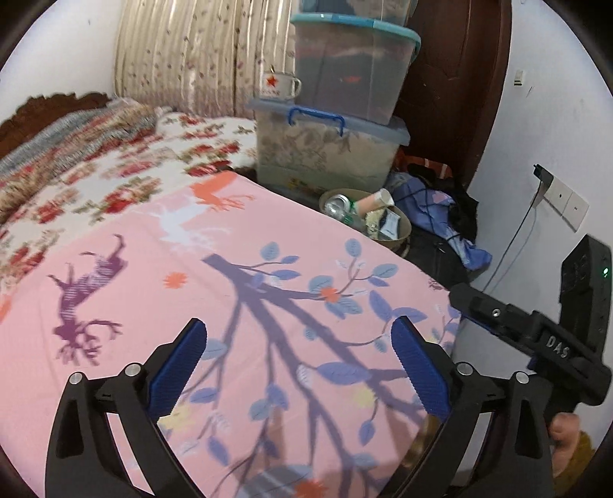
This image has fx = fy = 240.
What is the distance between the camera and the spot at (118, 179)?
65.8 cm
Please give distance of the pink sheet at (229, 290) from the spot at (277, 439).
18.2 cm
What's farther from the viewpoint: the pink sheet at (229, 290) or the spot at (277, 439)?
the pink sheet at (229, 290)
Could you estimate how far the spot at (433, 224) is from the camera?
80.5 cm
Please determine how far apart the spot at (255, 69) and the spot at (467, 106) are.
125.3 cm
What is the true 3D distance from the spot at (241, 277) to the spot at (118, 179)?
78.0 cm
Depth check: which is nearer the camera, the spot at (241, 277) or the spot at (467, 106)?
the spot at (241, 277)
